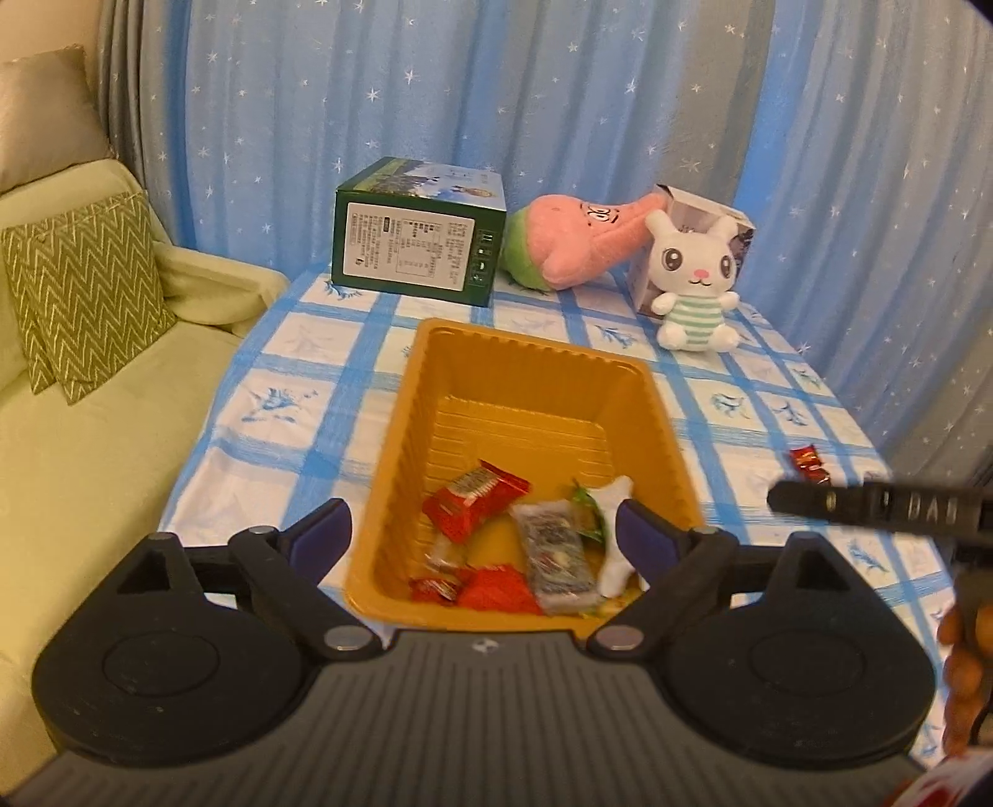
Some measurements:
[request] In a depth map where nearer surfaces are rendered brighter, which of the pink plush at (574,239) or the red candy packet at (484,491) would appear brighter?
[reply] the red candy packet
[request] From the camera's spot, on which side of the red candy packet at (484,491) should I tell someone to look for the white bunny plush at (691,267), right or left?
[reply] right
